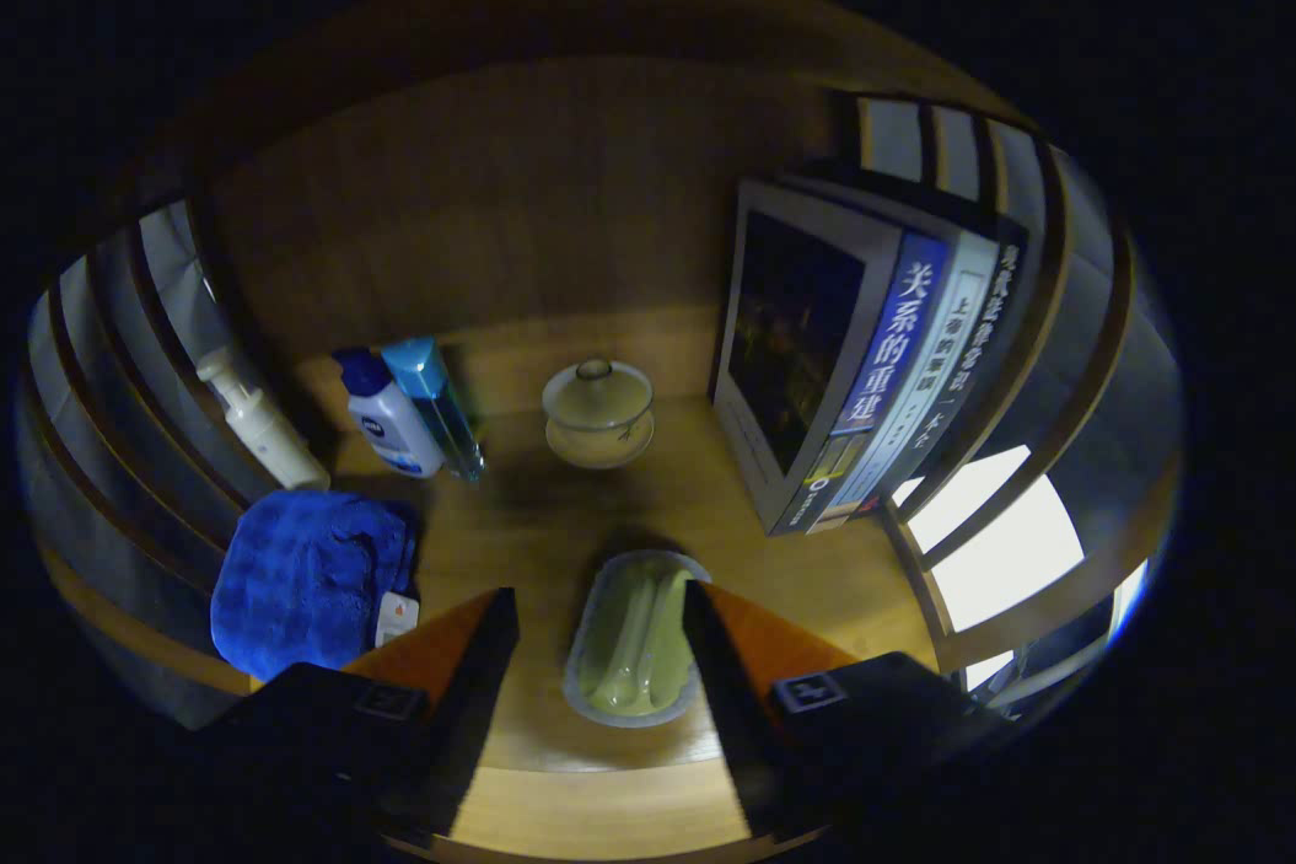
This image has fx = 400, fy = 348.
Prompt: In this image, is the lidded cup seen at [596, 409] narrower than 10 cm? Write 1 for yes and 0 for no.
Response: 1

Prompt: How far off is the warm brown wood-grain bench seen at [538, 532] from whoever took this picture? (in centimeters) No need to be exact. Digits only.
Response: 30

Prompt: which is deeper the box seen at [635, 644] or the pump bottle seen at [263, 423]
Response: pump bottle

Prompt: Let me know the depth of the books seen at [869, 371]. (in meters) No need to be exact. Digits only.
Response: 0.15

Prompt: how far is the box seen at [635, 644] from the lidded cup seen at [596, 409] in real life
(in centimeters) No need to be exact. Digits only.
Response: 18

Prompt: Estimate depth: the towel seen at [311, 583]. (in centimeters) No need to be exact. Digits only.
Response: 19

